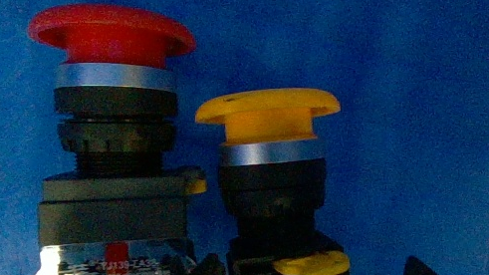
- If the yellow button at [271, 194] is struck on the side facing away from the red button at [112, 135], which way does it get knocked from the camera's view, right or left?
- Left
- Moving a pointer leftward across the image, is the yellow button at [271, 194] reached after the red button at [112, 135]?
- No
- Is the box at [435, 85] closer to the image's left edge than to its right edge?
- No
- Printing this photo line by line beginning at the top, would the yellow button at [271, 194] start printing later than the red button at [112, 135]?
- Yes
